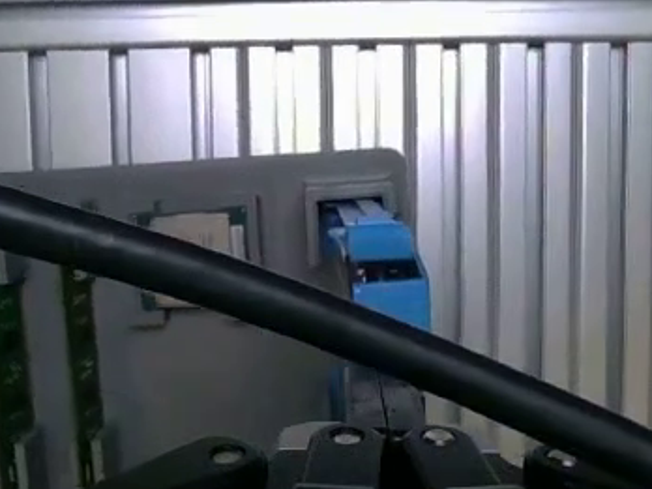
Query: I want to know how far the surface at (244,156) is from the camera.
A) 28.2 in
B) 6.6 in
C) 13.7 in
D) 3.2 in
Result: C) 13.7 in
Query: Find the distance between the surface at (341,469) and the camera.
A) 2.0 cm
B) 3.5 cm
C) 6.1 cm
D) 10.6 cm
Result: D) 10.6 cm
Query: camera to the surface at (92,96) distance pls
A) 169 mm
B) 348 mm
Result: B) 348 mm
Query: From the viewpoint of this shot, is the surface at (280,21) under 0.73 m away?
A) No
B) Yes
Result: B) Yes
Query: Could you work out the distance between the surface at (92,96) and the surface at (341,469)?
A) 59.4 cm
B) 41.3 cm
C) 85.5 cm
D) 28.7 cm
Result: D) 28.7 cm
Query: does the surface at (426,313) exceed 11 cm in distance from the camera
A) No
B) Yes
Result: B) Yes
